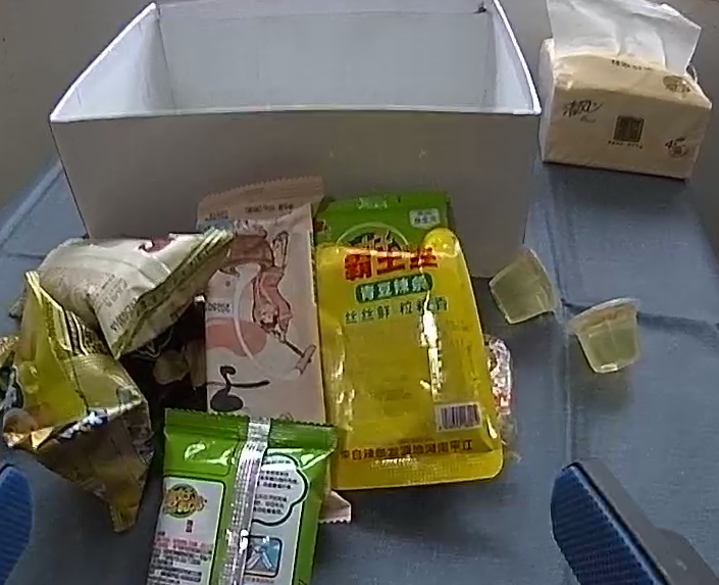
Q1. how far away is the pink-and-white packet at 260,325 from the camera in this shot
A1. Approximately 0.302 meters.

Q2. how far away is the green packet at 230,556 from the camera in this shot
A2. Approximately 0.237 meters.

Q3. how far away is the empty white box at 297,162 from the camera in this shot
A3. Approximately 0.343 meters.

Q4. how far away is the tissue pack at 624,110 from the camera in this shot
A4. Approximately 0.443 meters.

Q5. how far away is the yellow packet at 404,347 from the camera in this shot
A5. Approximately 0.288 meters.

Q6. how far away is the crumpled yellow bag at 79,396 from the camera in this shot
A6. Approximately 0.250 meters.

